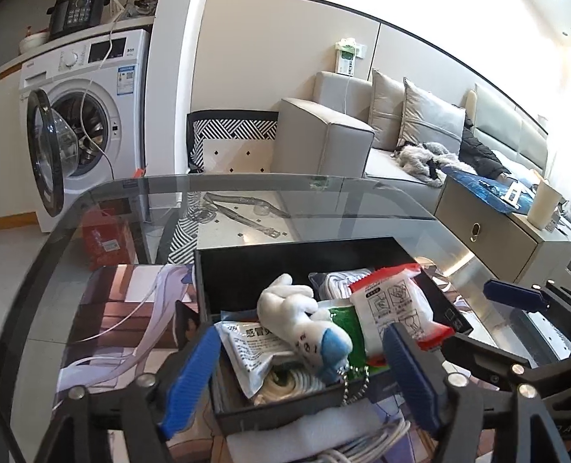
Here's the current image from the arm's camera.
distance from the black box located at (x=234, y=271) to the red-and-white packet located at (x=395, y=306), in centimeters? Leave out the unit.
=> 12.0
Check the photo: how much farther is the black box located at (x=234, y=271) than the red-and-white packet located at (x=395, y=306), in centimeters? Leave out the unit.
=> 4.7
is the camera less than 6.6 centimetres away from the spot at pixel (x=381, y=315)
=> No
